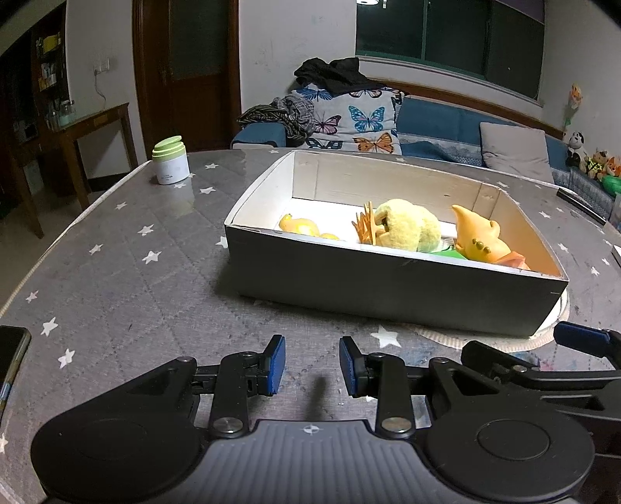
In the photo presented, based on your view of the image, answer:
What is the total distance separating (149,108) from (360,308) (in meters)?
2.397

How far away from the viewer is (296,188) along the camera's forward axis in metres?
0.365

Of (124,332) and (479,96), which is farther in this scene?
(479,96)

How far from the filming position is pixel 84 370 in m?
0.174

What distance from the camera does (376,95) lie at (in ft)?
4.603

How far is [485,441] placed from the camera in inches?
1.84

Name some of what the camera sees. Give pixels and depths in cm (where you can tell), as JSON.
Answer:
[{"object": "phone", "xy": [12, 353]}, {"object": "dark cardboard box", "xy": [373, 283], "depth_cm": 20.1}, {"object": "fluffy yellow plush", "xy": [408, 225], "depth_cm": 25.2}, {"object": "orange dinosaur toy", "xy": [479, 239], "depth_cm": 25.0}, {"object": "green lid", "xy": [169, 147], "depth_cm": 41.6}, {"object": "small yellow duck", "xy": [297, 226]}]

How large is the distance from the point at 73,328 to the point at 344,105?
1.618 m

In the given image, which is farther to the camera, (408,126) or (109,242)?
(408,126)

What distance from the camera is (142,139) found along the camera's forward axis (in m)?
1.877

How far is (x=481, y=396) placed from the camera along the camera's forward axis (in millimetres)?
63

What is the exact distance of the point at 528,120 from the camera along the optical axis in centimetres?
180.5

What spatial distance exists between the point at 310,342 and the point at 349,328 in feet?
0.111

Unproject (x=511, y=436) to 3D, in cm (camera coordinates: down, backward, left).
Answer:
(3.7, -4.5, -4.4)

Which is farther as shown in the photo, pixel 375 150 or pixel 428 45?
pixel 428 45

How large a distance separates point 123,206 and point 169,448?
0.470 metres

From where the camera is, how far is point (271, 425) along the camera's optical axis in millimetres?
62

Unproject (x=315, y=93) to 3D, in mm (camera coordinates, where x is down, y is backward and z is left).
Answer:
(-1029, -1427, -15)
